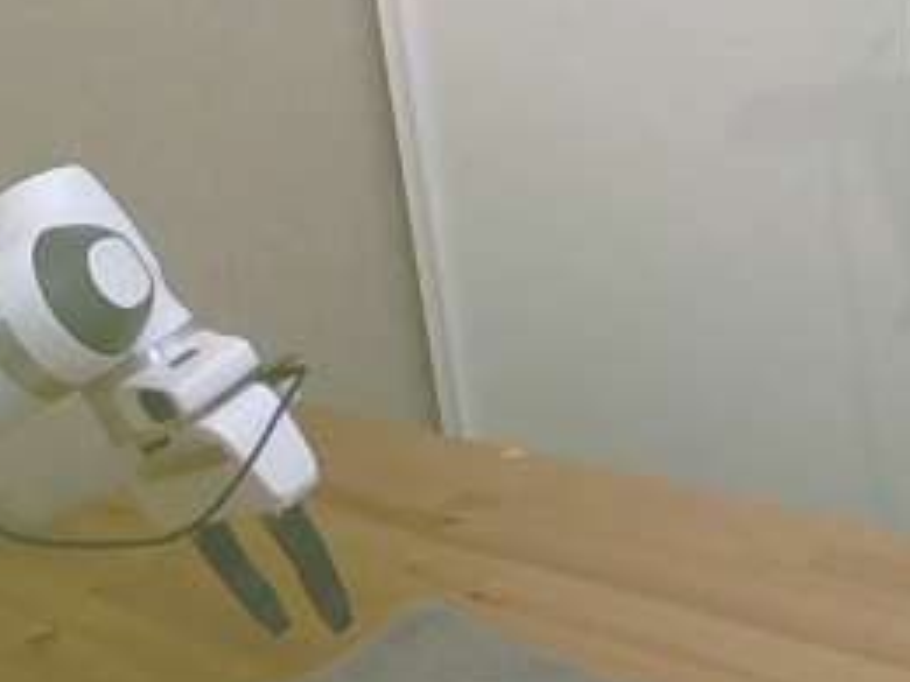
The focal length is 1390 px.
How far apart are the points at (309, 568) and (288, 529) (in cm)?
3.1
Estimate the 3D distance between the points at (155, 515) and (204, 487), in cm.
9.7
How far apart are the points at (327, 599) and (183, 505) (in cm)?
12.2
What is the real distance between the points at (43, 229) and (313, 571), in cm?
27.7
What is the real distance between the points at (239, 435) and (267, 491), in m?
0.039
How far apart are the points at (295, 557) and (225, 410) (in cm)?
11.3
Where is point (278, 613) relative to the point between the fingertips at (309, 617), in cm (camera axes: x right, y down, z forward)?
-2.6, 0.6, 3.1
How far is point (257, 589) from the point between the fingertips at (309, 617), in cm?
4.9
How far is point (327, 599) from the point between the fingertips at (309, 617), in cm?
5.3
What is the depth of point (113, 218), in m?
0.881
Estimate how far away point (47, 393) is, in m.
0.798
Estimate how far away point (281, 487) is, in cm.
84.4
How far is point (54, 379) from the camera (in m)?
0.790
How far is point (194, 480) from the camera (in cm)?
91.1
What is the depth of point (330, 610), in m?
0.902
